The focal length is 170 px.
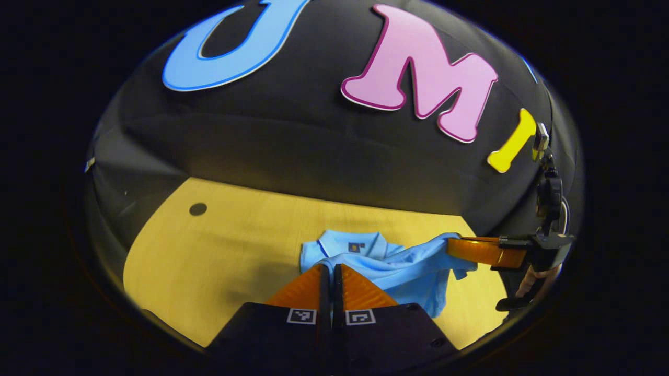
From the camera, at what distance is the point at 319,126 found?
28.0 cm

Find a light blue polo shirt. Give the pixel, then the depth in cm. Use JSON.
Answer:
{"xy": [413, 271], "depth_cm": 14.9}

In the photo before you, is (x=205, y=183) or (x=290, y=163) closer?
(x=290, y=163)

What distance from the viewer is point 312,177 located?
1.265 feet

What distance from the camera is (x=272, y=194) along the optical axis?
451 millimetres

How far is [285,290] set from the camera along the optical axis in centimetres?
8.6

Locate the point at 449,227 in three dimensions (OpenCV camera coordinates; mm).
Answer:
(419, 146, 486)

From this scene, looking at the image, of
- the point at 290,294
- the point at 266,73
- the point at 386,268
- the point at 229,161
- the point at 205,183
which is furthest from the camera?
the point at 205,183

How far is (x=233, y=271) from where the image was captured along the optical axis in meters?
0.237

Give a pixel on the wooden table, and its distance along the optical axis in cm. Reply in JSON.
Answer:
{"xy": [219, 250], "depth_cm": 26.1}

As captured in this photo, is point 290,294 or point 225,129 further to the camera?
point 225,129

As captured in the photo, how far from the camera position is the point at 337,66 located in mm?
193

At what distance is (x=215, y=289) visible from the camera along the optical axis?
0.621ft

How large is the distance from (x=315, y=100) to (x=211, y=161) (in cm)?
28.6

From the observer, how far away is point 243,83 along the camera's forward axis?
7.68 inches

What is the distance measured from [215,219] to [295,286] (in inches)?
13.57

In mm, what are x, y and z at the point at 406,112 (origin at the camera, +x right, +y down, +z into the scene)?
(134, -166, 255)

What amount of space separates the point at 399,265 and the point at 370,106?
0.271 metres

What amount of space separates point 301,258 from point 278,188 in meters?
0.211
